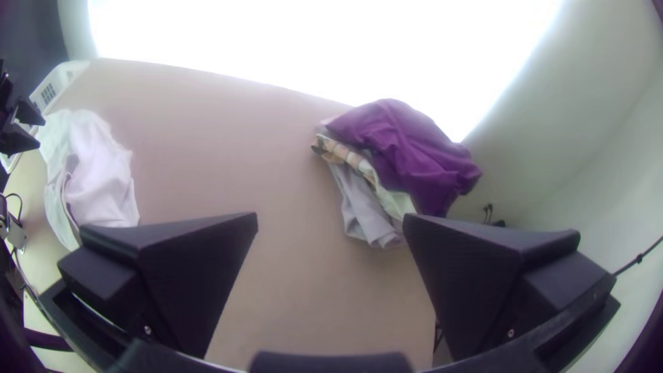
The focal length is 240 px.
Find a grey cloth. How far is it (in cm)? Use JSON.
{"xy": [367, 220], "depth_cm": 36.4}
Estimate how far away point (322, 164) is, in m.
0.475
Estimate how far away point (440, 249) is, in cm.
7.6
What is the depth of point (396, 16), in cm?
58.4
